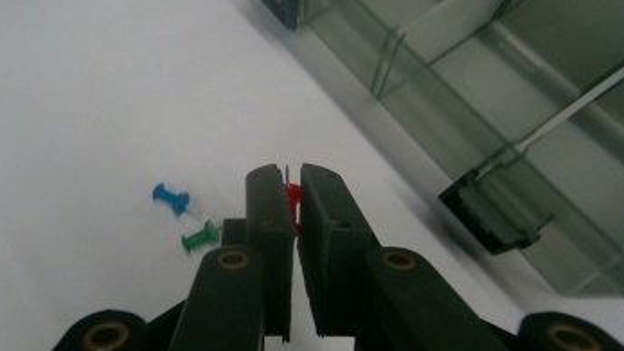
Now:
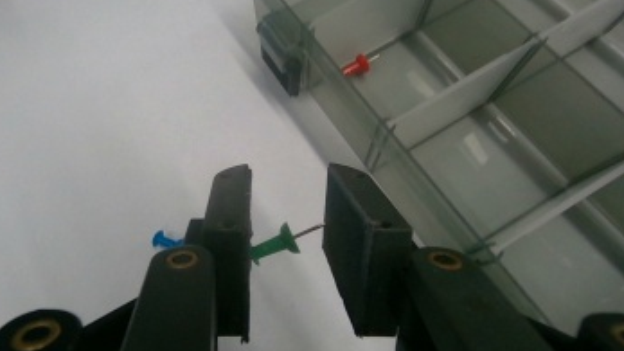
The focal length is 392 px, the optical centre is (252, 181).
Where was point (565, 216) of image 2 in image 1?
[580, 128]
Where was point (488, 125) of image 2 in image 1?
[496, 45]
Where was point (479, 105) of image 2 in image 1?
[483, 24]
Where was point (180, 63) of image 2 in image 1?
[170, 8]
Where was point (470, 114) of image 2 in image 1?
[475, 34]
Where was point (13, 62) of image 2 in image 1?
out of view
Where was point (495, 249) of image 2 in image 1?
[519, 146]
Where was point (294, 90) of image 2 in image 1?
[291, 23]
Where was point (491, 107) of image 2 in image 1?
[497, 25]
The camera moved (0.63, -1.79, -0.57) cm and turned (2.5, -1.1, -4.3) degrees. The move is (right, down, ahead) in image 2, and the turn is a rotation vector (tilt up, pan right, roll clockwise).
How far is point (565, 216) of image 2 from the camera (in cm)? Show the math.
Same point in image 1: (580, 128)
Lens distortion: small
Without the rotation = (580, 128) rotated by (-2.5, 1.1, 4.3) degrees = (594, 170)
Parallax in y = 170 - 216 = -46 px
Pixels from centre = 170 - 181 = -11 px
Depth = (focal length × move down - pixels from centre × move ahead) / parallax = (392 × (-1.79) - (-11) × (-0.57)) / (-46) = (-701.68 - 6.27) / (-46) = -707.95 / (-46) = 15.4 cm
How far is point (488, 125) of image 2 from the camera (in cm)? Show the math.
Same point in image 1: (496, 45)
Lens distortion: small
Without the rotation = (496, 45) rotated by (-2.5, 1.1, 4.3) degrees = (512, 81)
Parallax in y = 81 - 125 = -44 px
Pixels from centre = 81 - 181 = -100 px
Depth = (focal length × move down - pixels from centre × move ahead) / parallax = (392 × (-1.79) - (-100) × (-0.57)) / (-44) = (-701.68 - 57) / (-44) = -758.68 / (-44) = 17.2 cm
